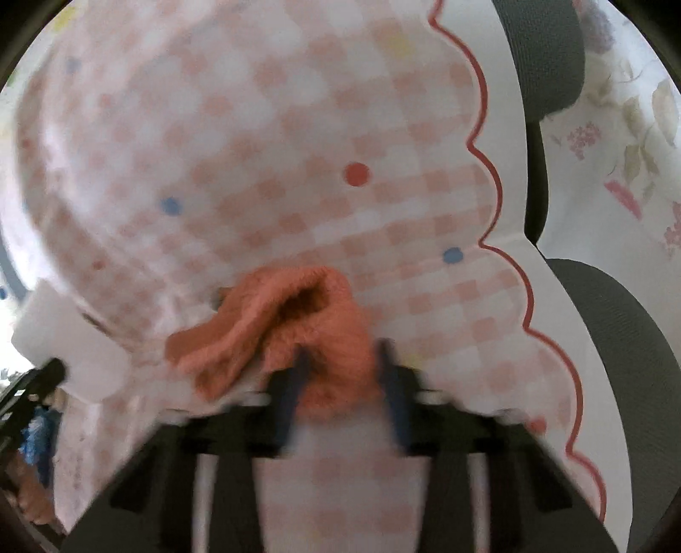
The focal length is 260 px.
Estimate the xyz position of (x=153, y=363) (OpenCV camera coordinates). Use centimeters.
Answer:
(-16.7, 6.9, 18.5)

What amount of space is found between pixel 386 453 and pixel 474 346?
0.225 ft

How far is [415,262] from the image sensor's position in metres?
0.17

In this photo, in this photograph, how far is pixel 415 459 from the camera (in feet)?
0.31

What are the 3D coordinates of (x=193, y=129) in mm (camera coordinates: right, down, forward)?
(-78, -84, 106)

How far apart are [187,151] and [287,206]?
0.07 meters

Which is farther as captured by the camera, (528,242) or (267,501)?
(528,242)

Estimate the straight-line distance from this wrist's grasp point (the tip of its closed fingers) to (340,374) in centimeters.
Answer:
2.0

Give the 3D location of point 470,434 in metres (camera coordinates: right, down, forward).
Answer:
(0.039, 0.044, 0.062)

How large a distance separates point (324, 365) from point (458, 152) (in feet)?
0.42

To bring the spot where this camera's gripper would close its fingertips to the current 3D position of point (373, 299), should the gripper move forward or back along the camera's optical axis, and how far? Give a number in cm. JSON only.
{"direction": "forward", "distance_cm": 3.1}

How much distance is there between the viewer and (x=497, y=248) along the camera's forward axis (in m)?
0.15

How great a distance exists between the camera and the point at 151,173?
11.7 cm

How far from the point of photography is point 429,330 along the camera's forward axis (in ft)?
0.44

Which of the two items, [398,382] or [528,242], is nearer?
[398,382]

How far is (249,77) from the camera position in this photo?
91 mm

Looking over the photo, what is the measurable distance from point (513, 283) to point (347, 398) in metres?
0.12

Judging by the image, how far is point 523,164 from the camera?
11.4 cm

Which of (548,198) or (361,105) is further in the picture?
(548,198)

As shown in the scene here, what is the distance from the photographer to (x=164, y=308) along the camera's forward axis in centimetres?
21.2

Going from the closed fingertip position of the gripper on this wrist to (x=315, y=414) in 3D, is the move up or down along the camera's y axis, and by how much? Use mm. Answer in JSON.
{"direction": "down", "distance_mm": 29}

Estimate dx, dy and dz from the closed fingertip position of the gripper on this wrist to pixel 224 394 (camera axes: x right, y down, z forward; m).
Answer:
(-0.072, 0.030, 0.011)

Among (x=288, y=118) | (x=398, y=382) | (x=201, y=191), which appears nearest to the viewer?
(x=398, y=382)

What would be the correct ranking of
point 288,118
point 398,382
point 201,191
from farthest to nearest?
point 201,191
point 288,118
point 398,382

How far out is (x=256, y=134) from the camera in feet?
0.37

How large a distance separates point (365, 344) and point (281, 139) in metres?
0.11

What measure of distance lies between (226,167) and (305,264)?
0.271ft
